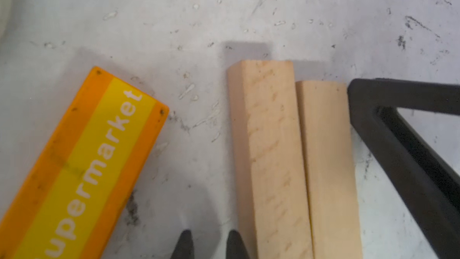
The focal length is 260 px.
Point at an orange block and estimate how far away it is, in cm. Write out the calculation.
Pixel: (73, 183)
Endpoints: (36, 163), (122, 210)
Size in the image = √((122 − 36)² + (210 − 163)²) = 98 px
True size ≈ 2.8 cm
Depth = focal length × true size ÷ size in the image = 260 × 2.8 ÷ 98 = 7.4 cm
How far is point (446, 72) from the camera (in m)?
0.171
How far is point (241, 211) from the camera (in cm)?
10.3
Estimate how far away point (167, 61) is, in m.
0.106
